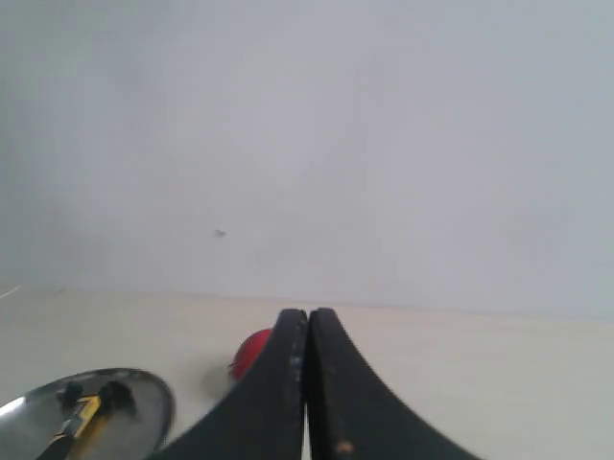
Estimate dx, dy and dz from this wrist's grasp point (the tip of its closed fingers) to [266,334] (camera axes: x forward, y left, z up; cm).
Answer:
(44.8, 4.7, -11.6)

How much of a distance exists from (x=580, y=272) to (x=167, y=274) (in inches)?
25.58

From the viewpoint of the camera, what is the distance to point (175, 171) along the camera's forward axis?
750 mm

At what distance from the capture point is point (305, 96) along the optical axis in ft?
2.09

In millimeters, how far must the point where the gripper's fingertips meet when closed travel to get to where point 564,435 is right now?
475

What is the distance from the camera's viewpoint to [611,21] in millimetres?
492

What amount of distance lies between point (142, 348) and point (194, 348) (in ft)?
0.27

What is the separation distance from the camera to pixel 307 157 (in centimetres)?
67.1

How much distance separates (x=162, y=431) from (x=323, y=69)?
478 mm

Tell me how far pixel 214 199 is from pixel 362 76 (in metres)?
0.30

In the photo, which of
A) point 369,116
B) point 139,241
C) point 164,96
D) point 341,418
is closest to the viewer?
point 341,418

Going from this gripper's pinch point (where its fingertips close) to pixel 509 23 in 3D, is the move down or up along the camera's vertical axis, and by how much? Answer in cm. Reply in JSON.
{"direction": "up", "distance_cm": 23.9}

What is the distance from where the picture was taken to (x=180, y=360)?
0.68 metres

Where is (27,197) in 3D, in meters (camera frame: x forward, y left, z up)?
(0.886, 0.516, 0.025)

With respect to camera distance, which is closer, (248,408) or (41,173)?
(248,408)

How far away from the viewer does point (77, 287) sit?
95.2cm

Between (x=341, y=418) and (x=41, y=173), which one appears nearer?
(x=341, y=418)

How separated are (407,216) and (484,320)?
18.8cm

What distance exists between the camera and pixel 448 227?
646mm

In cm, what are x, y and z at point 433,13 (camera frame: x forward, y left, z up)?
(54.8, -14.7, 22.7)

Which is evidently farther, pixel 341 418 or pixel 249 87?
pixel 249 87

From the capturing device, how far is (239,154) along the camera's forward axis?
2.304 ft

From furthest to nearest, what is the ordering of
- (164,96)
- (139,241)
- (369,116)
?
(139,241) → (164,96) → (369,116)

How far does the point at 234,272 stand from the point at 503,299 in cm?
41.8

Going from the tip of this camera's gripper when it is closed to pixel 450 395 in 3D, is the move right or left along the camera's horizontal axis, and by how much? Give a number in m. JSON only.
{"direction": "right", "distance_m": 0.166}

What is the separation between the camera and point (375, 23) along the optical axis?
22.55 inches

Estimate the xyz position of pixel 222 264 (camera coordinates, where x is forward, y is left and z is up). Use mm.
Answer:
(800, 141, -89)
